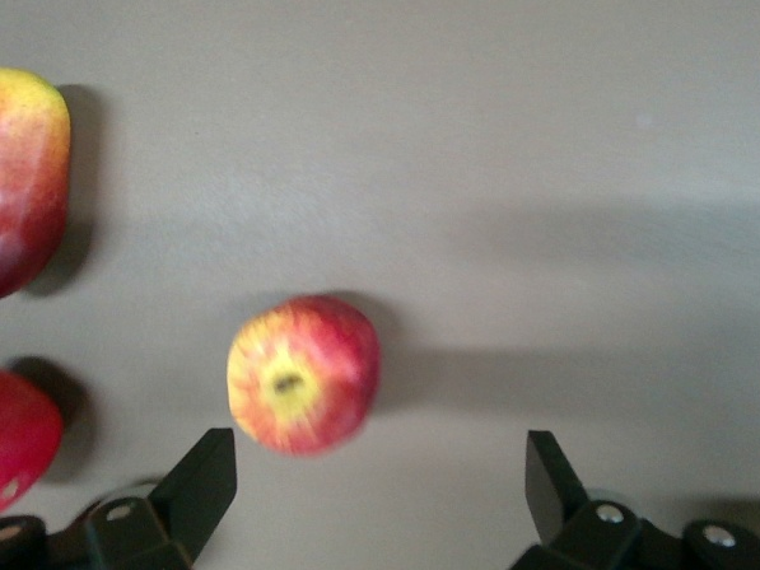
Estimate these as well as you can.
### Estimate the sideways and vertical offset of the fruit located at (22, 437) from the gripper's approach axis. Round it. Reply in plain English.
The alignment correction needed for the fruit located at (22, 437) in the gripper frame is 19 centimetres left and 3 centimetres down.

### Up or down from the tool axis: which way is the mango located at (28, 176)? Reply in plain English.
In the gripper's frame, pointing straight at the mango located at (28, 176) requires the gripper to move up.

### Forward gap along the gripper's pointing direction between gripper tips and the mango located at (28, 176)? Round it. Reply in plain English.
To be level with the mango located at (28, 176), the gripper must still advance 8 centimetres.

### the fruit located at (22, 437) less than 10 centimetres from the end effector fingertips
Nope

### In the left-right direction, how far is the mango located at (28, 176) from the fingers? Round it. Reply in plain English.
Measured left/right from the fingertips, the mango located at (28, 176) sits 18 centimetres left.

